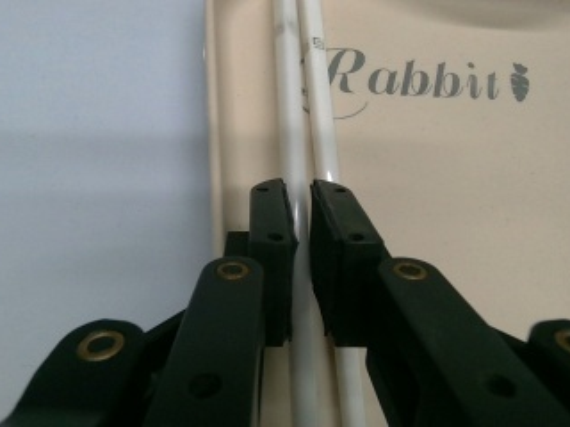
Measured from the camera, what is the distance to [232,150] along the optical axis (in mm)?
118

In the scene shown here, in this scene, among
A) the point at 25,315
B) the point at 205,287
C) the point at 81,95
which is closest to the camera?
the point at 205,287

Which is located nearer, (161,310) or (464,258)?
(161,310)

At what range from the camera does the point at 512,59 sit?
161mm

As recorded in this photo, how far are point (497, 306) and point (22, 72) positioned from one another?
6.48 inches

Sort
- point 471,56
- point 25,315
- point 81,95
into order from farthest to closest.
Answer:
point 471,56
point 81,95
point 25,315

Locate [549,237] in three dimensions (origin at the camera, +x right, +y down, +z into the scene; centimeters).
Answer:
(9.1, 0.8, 13.5)

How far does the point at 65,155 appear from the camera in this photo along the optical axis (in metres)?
0.11

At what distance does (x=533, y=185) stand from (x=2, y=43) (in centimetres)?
18.5

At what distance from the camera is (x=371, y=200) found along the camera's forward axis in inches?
4.89

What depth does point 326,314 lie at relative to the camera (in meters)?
0.09

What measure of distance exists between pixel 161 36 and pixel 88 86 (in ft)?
0.10

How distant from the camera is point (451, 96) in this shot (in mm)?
147

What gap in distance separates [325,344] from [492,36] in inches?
5.89

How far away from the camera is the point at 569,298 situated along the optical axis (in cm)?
12.8

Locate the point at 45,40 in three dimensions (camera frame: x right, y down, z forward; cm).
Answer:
(-7.8, -5.7, 12.3)

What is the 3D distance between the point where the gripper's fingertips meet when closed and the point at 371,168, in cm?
3.2

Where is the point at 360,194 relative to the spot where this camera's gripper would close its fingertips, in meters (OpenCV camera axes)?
(0.018, -0.008, 0.012)

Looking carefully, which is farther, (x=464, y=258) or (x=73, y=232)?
(x=464, y=258)

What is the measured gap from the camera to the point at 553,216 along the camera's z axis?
0.14 metres

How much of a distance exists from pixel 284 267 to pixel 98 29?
0.11 meters

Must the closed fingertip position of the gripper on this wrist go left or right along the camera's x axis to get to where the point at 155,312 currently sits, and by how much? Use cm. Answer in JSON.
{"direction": "left", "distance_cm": 4.0}

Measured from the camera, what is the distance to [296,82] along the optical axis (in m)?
0.12

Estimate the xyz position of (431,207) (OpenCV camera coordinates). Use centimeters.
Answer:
(4.8, -0.2, 12.8)

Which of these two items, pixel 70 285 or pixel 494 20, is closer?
pixel 70 285

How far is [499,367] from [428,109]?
11.1 centimetres

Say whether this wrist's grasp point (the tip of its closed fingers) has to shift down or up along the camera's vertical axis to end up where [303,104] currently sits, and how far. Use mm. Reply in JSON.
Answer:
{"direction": "up", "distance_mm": 39}
